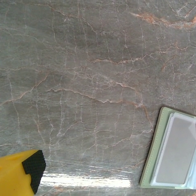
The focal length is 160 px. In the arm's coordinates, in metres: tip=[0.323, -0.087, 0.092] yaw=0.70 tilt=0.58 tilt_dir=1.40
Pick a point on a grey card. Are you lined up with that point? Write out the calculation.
Grey card: pixel (180, 152)
Going straight down, the gripper lands at: (87, 125)
Error right in the picture ≈ 0.121 m
Error up in the picture ≈ -0.049 m
Picture right, in the arm's axes = (cos(yaw), sin(yaw)) = (cos(0.70), sin(0.70)) = (0.765, 0.644)
Picture up, in the arm's axes = (-sin(yaw), cos(yaw)) = (-0.644, 0.765)
Move = error right × picture right + error up × picture up = 0.121 × (0.765, 0.644) + (-0.049) × (-0.644, 0.765) = (0.124, 0.040) m
New position = tip + move = (0.323, -0.087) + (0.124, 0.040) = (0.447, -0.047) m
Length of the move = √(0.124² + 0.040²) = 0.130 m
Lined up (within 0.02 m)? 0.130 ≥ 0.02, so no
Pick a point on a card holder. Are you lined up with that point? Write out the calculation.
Card holder: pixel (156, 155)
Going straight down, the gripper lands at: (87, 125)
Error right in the picture ≈ 0.083 m
Error up in the picture ≈ -0.048 m
Picture right, in the arm's axes = (cos(yaw), sin(yaw)) = (cos(0.70), sin(0.70)) = (0.765, 0.644)
Picture up, in the arm's axes = (-sin(yaw), cos(yaw)) = (-0.644, 0.765)
Move = error right × picture right + error up × picture up = 0.083 × (0.765, 0.644) + (-0.048) × (-0.644, 0.765) = (0.094, 0.017) m
New position = tip + move = (0.323, -0.087) + (0.094, 0.017) = (0.417, -0.070) m
Length of the move = √(0.094² + 0.017²) = 0.096 m
Lined up (within 0.02 m)? 0.096 ≥ 0.02, so no
